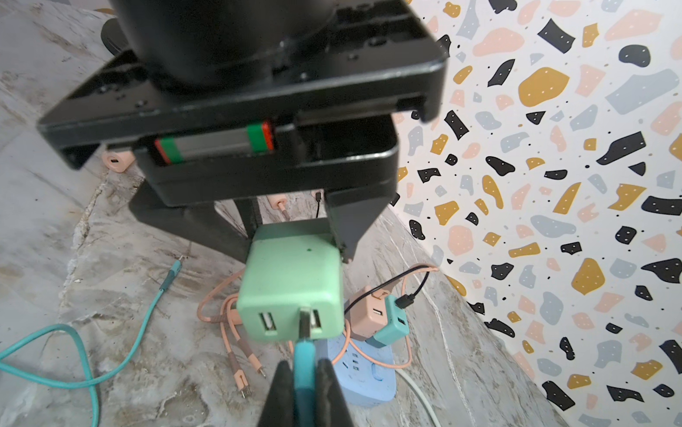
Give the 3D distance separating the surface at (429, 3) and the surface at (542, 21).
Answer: ~18.7 centimetres
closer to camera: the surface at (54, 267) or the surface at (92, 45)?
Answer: the surface at (54, 267)
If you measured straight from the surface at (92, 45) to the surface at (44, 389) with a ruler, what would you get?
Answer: ~41.3 centimetres
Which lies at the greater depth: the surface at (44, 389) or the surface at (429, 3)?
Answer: the surface at (429, 3)
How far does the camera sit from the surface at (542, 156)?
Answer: ~56.5 centimetres
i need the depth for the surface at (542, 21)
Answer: ~51.8 centimetres
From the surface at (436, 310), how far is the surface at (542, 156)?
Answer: ~31.5 centimetres
